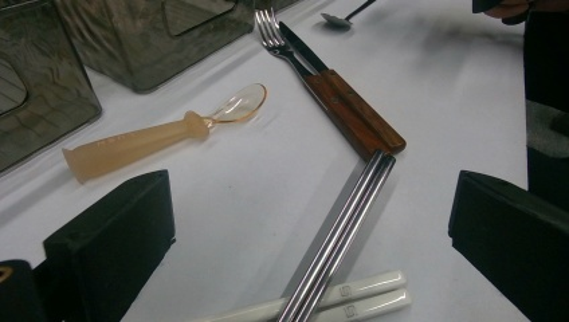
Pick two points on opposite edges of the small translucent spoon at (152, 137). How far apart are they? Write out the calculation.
True size ≈ 13.6 cm
Endpoints: (68, 167), (263, 100)
Size in pixels = √((263 - 68)² + (167 - 100)²) = 206 px
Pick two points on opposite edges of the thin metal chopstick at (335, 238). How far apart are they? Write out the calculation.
True size ≈ 1.2 cm
Endpoints: (328, 234), (347, 246)
Size in pixels = √((347 - 328)² + (246 - 234)²) = 22 px
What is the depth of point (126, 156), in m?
0.173
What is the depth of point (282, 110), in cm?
22.8
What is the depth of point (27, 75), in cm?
15.1
